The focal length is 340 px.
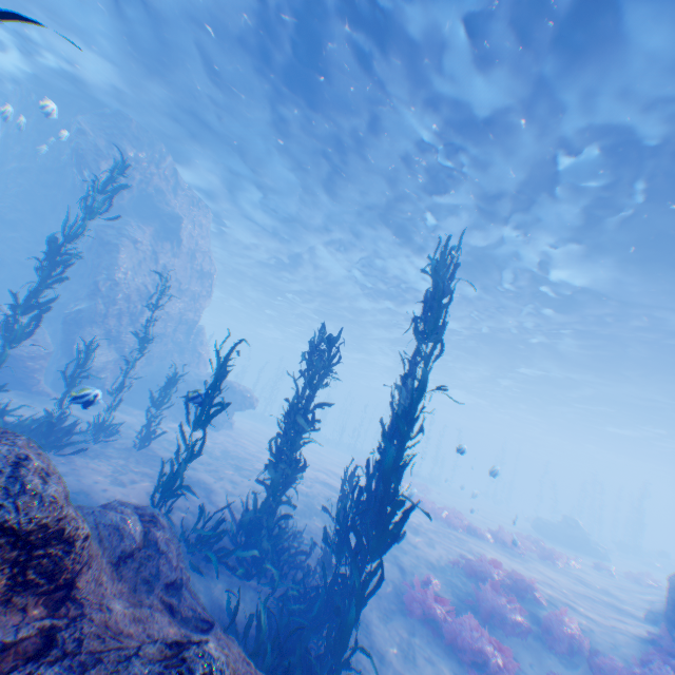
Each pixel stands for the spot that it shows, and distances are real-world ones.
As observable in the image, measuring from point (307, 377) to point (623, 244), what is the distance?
13266mm

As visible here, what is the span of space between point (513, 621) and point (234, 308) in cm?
4458

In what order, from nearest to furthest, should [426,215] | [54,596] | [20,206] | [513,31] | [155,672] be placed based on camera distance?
[155,672], [54,596], [513,31], [426,215], [20,206]

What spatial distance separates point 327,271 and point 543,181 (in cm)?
1535

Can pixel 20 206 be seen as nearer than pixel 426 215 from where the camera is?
No

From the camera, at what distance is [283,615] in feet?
21.6

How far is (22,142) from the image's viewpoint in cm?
1664

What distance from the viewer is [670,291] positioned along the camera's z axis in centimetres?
1447

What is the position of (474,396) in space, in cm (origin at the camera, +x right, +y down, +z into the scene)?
(1948, 835, 4812)

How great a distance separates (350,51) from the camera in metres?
9.66

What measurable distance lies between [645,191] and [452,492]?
34772 millimetres

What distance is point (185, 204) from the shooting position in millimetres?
19812

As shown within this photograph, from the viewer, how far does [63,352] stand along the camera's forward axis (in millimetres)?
14586

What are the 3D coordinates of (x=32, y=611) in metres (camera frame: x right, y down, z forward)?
(-2.34, 2.10, 2.59)

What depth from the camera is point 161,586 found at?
159 inches

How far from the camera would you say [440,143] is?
11.5 meters

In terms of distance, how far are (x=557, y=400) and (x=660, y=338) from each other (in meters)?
19.9

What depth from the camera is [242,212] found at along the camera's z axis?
68.1ft

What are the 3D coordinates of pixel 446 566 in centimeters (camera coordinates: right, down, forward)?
(366, 770, 1133)

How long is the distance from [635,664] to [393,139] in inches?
639

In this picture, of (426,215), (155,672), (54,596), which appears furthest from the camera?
(426,215)

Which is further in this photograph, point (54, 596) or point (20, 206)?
point (20, 206)
